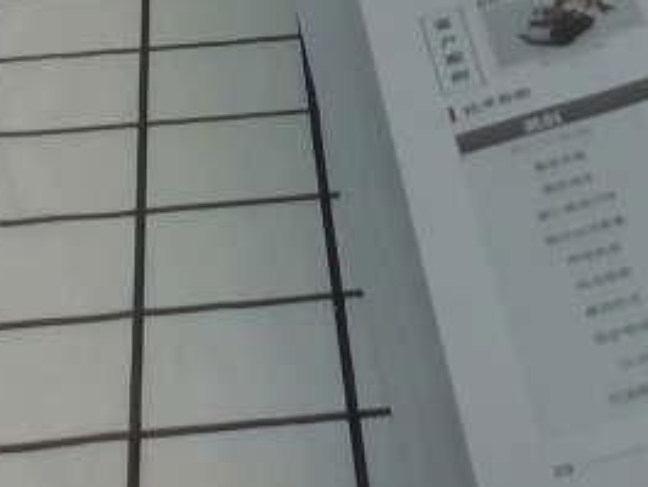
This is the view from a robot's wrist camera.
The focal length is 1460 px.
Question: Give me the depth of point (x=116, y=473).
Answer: 334 mm

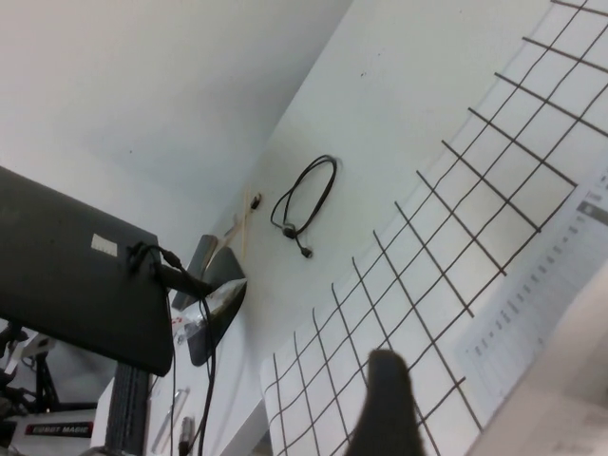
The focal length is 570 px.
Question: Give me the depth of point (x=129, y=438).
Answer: 1011 mm

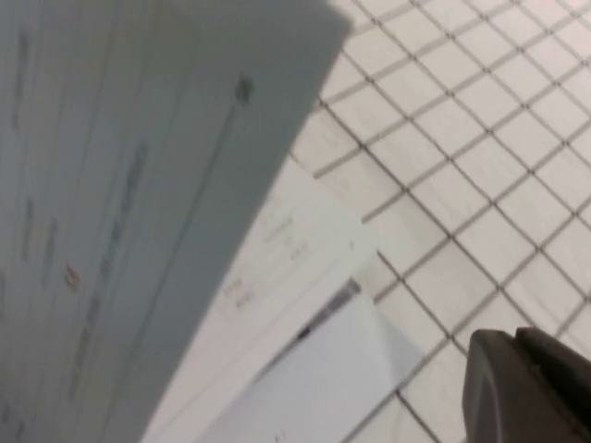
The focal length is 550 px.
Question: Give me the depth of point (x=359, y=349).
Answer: 299 mm

